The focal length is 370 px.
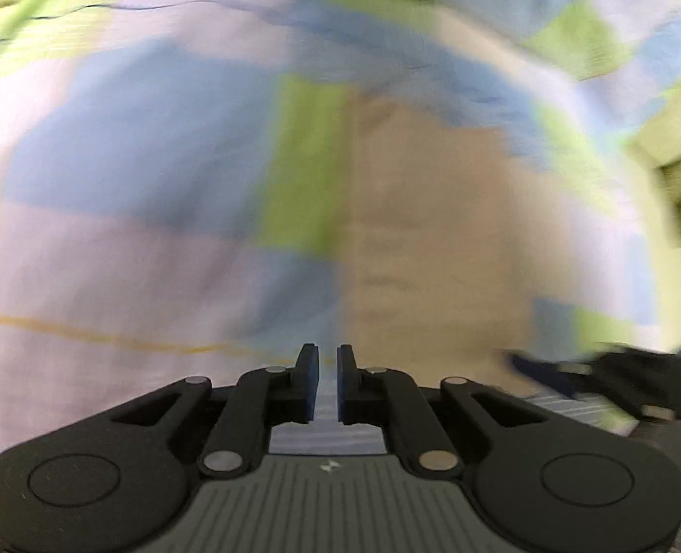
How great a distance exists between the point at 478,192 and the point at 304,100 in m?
0.162

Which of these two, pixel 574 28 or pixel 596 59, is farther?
pixel 596 59

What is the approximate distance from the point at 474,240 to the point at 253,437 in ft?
0.811

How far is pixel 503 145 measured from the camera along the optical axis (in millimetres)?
330

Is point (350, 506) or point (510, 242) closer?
point (350, 506)

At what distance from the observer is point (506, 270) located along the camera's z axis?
0.928 feet

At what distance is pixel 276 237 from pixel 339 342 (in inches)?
2.71

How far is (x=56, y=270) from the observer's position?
13.9 centimetres

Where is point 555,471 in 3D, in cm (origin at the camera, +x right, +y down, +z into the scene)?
(3.8, 3.5, 4.9)

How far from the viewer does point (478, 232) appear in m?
0.276

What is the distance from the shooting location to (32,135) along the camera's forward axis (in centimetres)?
14.0

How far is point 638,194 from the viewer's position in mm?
663

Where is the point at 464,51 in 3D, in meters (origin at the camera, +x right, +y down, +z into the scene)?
(0.153, -0.271, 0.360)

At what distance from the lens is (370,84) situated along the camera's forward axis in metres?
0.269

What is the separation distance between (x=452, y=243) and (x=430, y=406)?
0.197m

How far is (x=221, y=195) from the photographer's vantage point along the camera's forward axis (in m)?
0.193

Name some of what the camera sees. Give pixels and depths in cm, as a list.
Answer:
- beige garment [435, 242]: 25.1 cm
- checked bedspread [136, 154]: 17.2 cm

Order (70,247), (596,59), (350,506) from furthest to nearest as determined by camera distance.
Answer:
1. (596,59)
2. (70,247)
3. (350,506)
